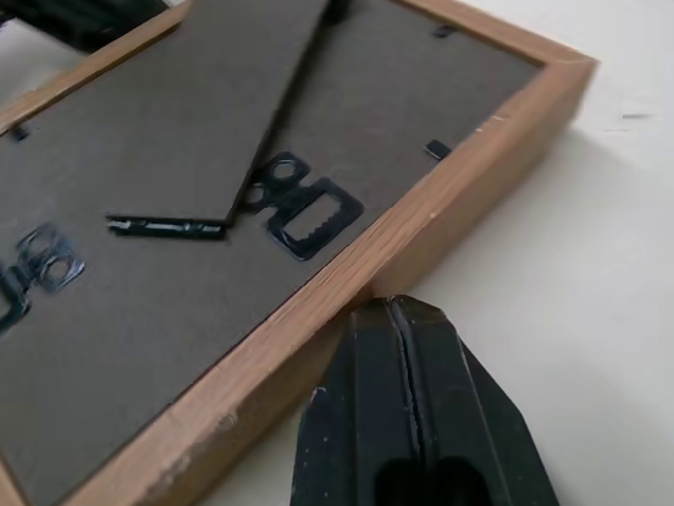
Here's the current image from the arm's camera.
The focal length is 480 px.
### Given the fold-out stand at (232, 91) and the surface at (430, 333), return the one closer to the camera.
It looks like the surface at (430, 333) is nearer.

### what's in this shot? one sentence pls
A wrist-camera view of the back of a wood-edged picture frame lying on a white surface, with a dark backing board, a stand and metal hangers, and a black gripper in the foreground.

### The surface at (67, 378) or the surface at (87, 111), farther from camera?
Looks like the surface at (87, 111).

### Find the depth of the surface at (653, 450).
Somewhere near 9.3cm.

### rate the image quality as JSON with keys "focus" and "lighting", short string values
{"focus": "slightly soft", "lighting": "diffuse, with soft shadows"}

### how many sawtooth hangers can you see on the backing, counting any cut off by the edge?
There are two, one of them partly cut off at the left edge.

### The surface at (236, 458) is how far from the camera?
It's 9.6cm away.

